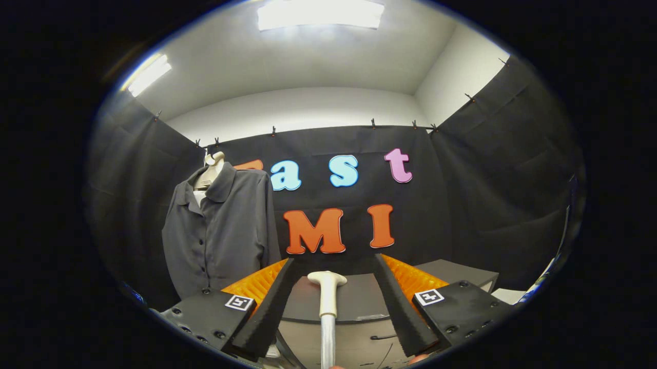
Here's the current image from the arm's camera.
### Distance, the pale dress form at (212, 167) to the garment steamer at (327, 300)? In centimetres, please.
57.8

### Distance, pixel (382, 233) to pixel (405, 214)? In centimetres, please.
21.4

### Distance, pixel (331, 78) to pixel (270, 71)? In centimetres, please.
81.8

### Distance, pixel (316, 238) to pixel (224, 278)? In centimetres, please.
74.4

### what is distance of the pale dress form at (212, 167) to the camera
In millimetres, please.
468

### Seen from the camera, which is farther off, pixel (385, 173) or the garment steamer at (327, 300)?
pixel (385, 173)

